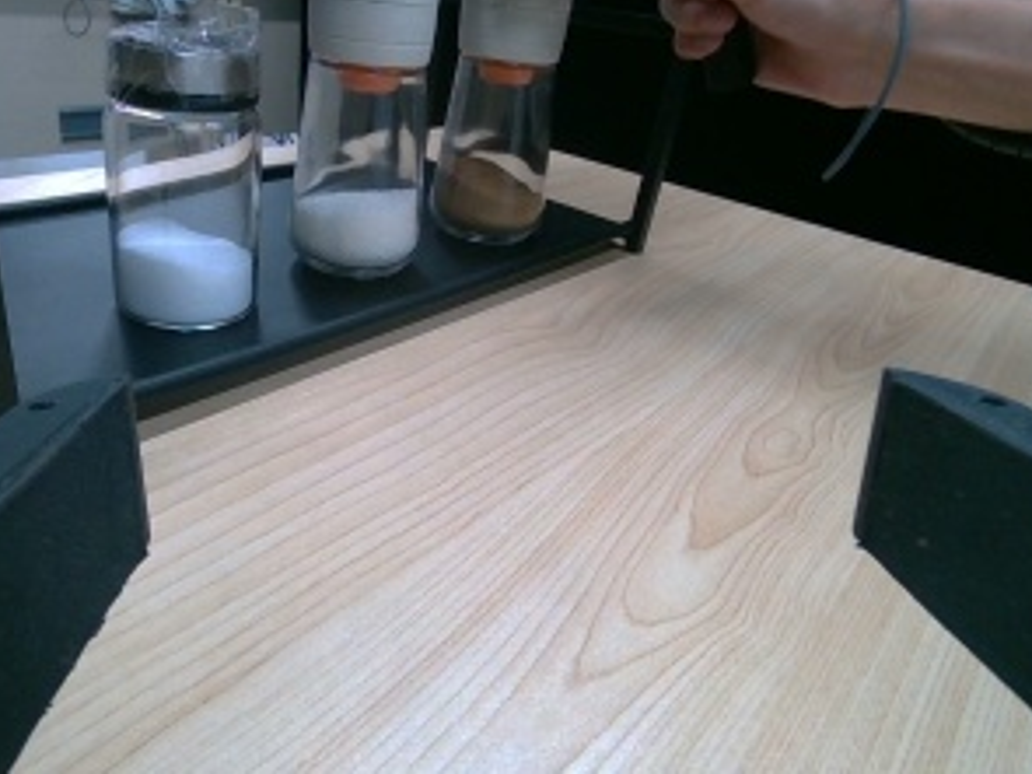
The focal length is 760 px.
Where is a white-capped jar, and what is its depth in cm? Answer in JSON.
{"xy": [369, 117], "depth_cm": 36.5}
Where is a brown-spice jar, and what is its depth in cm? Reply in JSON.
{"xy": [491, 113], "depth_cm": 42.9}
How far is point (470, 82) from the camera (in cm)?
42.9
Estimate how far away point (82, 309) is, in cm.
33.7
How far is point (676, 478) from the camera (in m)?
0.286
